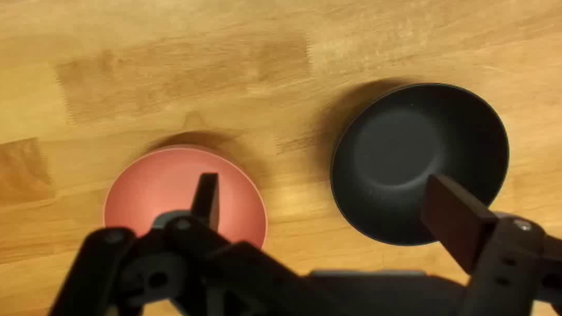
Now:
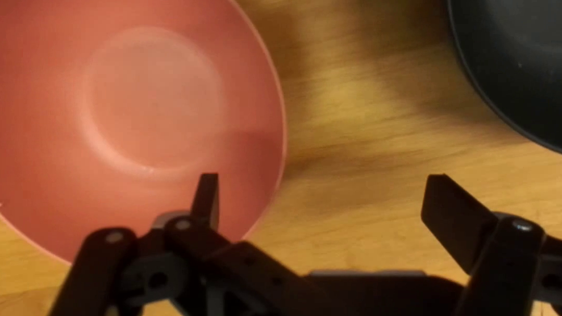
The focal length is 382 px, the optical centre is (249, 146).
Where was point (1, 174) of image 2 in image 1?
hidden
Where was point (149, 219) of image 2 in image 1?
hidden
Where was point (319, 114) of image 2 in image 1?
[279, 207]
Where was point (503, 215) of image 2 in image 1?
on the gripper
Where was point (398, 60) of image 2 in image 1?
[318, 184]
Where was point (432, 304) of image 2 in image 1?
on the gripper
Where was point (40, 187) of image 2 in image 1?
hidden
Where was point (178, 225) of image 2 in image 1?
on the gripper
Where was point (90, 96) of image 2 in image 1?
[157, 192]
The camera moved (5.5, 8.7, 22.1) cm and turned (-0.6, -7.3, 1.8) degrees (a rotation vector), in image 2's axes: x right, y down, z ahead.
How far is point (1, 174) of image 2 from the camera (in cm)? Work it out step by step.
Same point in image 1: hidden, so can't triangulate
Estimated depth ≈ 21.7 cm
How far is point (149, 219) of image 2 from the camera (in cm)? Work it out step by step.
Same point in image 1: hidden, so can't triangulate
Estimated depth ≈ 25.1 cm
